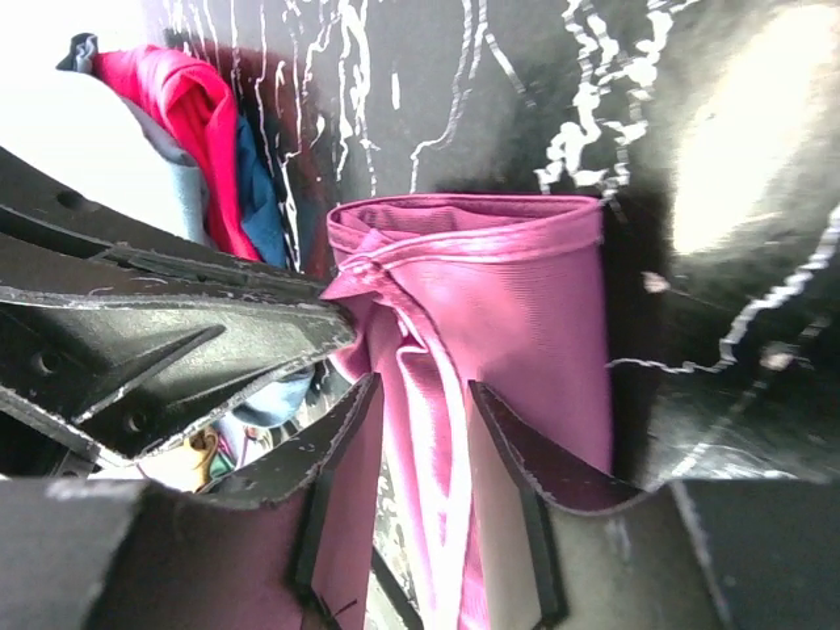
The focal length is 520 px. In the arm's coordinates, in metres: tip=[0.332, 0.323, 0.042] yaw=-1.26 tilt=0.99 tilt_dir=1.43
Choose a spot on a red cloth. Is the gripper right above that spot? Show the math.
Red cloth: at (176, 88)
Where the gripper would land: (426, 384)
Offset right in the image ≈ -0.187 m
Offset up in the image ≈ 0.072 m
Image right, in the arm's axes = (cos(yaw), sin(yaw)) = (cos(-1.26), sin(-1.26)) = (0.306, -0.952)
Image up, in the arm's axes = (-sin(yaw), cos(yaw)) = (0.952, 0.306)
Move = offset right · image right + offset up · image up = -0.187 · (0.306, -0.952) + 0.072 · (0.952, 0.306) = (0.011, 0.200) m
New position = tip + move = (0.332, 0.323) + (0.011, 0.200) = (0.343, 0.523) m
Distance to move = √(0.011² + 0.200²) = 0.200 m
Lined up (within 0.02 m)? 0.200 ≥ 0.02, so no
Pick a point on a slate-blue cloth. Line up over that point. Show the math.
Slate-blue cloth: at (257, 200)
Where the gripper would land: (426, 384)
Offset right in the image ≈ -0.178 m
Offset up in the image ≈ 0.015 m
Image right, in the arm's axes = (cos(yaw), sin(yaw)) = (cos(-1.26), sin(-1.26)) = (0.306, -0.952)
Image up, in the arm's axes = (-sin(yaw), cos(yaw)) = (0.952, 0.306)
Move = offset right · image right + offset up · image up = -0.178 · (0.306, -0.952) + 0.015 · (0.952, 0.306) = (-0.040, 0.174) m
New position = tip + move = (0.332, 0.323) + (-0.040, 0.174) = (0.292, 0.497) m
Distance to move = √((-0.040)² + 0.174²) = 0.179 m
Lined up already (within 0.02 m)? 0.179 ≥ 0.02, so no
